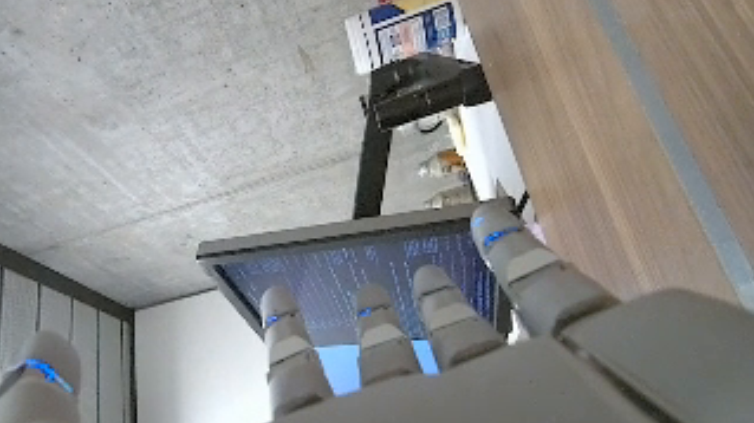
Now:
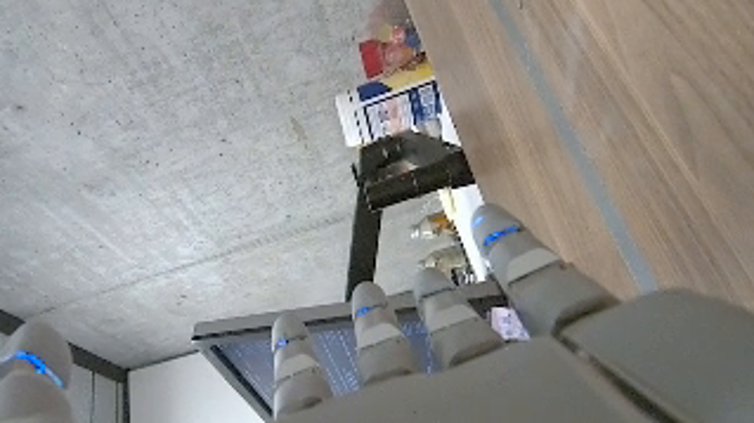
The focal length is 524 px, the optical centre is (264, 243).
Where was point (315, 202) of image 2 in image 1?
[322, 138]
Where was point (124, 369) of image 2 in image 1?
[129, 309]
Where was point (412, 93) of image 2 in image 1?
[426, 15]
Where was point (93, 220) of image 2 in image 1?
[96, 155]
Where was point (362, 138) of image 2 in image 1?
[372, 63]
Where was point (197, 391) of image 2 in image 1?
[203, 332]
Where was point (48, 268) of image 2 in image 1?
[52, 204]
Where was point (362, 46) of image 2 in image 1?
out of view
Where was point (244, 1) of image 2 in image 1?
out of view
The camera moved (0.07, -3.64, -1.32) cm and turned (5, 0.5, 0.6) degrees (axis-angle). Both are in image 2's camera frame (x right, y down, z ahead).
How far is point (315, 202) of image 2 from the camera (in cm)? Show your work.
Same point in image 1: (322, 138)
Lens distortion: small, but non-square pixels can throw off triangulation
Depth by eye ≈ 166.5 cm
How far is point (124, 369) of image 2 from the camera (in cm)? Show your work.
Same point in image 1: (129, 309)
Lens distortion: small, but non-square pixels can throw off triangulation
Depth by eye ≈ 261.7 cm
